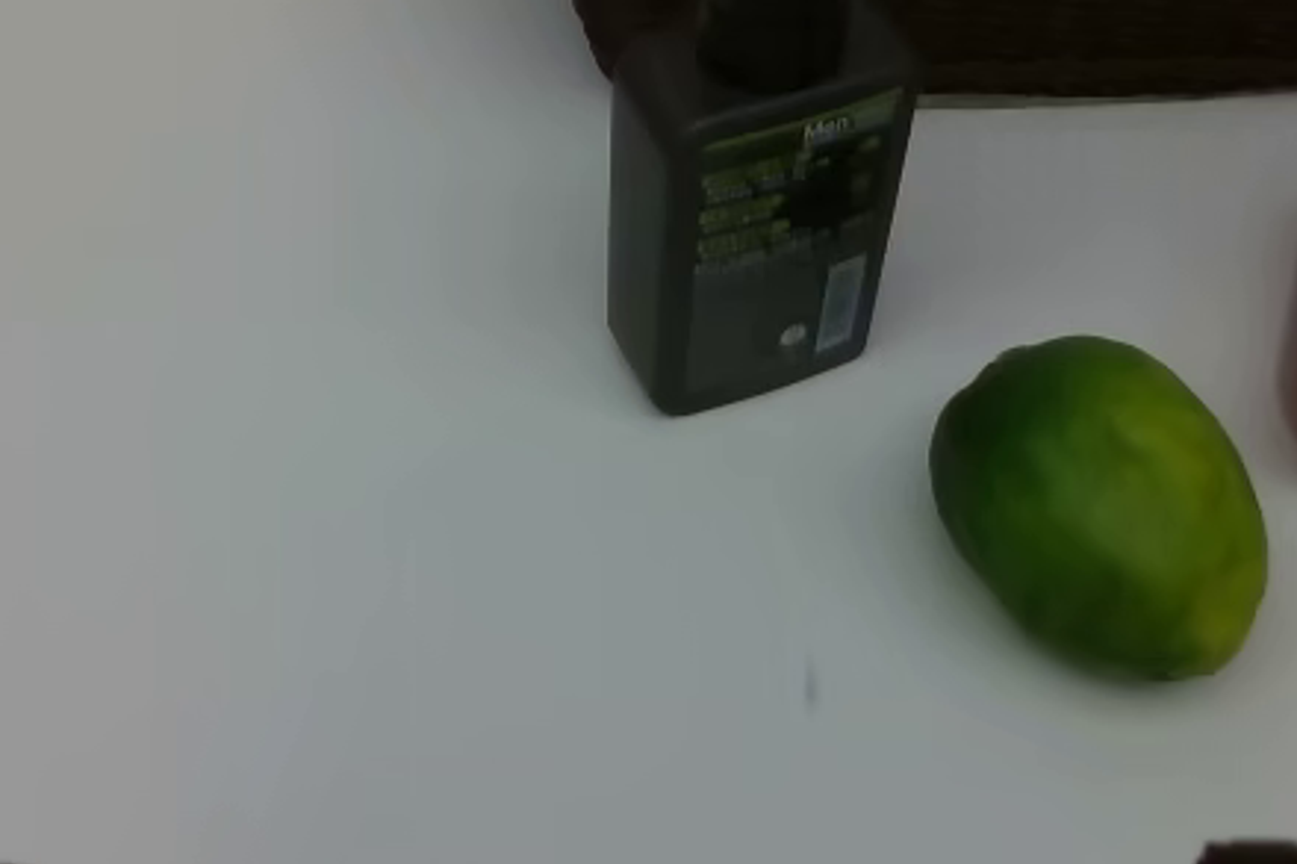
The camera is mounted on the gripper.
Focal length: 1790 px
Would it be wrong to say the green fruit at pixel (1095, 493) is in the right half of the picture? no
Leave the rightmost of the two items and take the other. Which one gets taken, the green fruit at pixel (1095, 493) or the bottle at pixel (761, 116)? the bottle
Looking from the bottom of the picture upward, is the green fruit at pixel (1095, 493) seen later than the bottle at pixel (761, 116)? no
